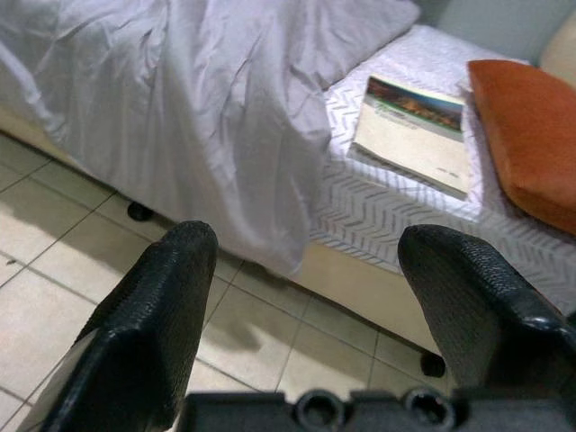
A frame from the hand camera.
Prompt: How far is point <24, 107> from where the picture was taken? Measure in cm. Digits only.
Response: 66.9

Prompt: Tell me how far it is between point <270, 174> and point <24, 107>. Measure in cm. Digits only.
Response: 48.8

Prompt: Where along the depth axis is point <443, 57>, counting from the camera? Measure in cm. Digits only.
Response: 101.9

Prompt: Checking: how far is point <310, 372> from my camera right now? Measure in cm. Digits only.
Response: 77.6

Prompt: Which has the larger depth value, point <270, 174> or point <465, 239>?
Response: point <270, 174>

